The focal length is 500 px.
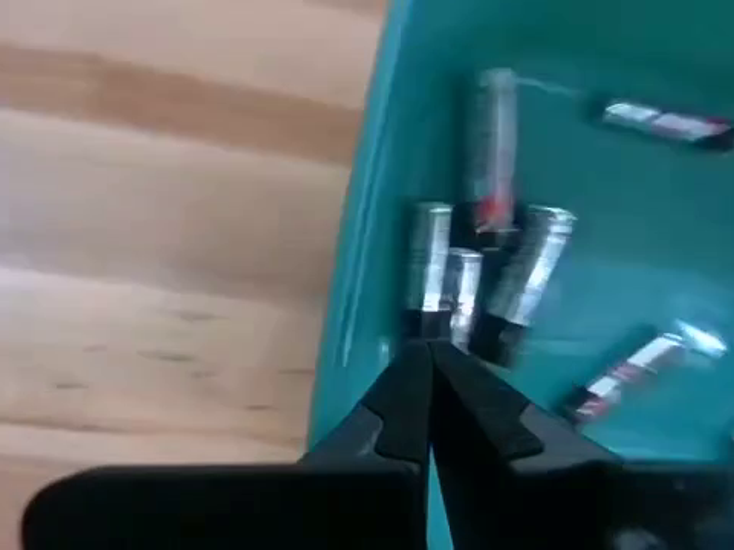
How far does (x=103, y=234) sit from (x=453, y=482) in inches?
4.81

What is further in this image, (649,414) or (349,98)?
(649,414)

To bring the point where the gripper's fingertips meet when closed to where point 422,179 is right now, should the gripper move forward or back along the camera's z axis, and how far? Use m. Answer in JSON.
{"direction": "forward", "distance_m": 0.044}

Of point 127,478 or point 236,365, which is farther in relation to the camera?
point 236,365

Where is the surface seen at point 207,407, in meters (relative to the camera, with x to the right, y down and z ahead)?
(-0.050, 0.042, 0.158)

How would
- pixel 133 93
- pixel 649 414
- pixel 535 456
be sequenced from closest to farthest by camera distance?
pixel 535 456
pixel 133 93
pixel 649 414

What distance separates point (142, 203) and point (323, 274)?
0.06m

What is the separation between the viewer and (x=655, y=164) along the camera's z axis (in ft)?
0.53

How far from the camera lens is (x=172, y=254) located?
151 mm

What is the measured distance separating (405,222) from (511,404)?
88mm

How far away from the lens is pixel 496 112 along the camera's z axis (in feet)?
0.49

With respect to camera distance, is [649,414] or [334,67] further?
[649,414]

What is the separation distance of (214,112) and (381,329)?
0.267 ft

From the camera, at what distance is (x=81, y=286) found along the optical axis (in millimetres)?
149

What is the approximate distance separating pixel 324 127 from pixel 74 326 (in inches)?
3.76

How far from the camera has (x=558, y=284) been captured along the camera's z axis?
0.16 m

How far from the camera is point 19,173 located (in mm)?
144

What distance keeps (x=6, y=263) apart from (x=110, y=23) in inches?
2.94

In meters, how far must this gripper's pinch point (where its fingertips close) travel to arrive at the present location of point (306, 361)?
0.06

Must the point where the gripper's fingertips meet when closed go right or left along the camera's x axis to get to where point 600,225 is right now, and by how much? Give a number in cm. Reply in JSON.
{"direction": "right", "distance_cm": 6.2}

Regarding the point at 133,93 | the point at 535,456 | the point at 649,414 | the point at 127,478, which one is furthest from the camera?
the point at 649,414

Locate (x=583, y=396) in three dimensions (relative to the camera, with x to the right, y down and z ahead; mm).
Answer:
(74, 41, 166)

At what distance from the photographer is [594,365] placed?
0.547 ft

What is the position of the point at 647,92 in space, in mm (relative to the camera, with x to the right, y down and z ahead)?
(90, -59, 156)

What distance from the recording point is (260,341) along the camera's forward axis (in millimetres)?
157

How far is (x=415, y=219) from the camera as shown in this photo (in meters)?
0.15

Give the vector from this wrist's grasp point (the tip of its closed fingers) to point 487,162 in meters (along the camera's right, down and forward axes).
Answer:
(0.022, -0.053, 0.042)
